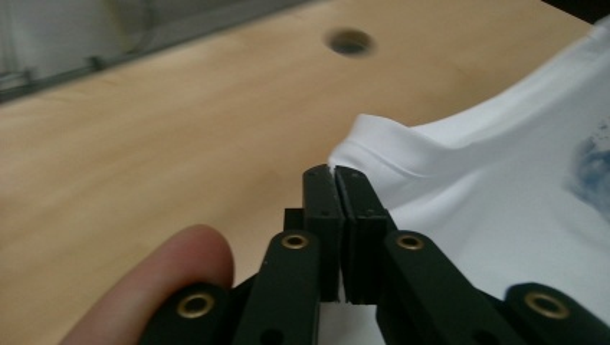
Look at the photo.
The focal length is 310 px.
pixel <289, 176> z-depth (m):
0.229
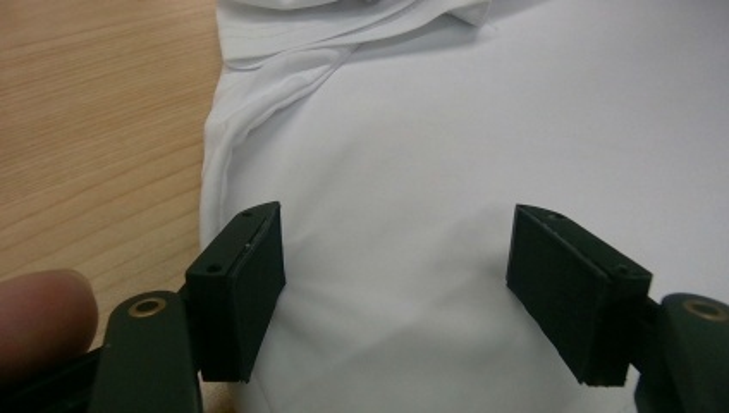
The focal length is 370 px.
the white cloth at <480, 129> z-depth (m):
0.126
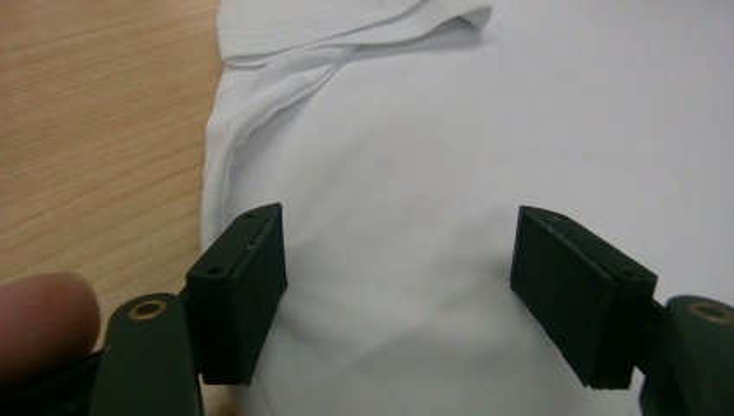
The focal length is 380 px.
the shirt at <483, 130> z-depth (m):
0.127
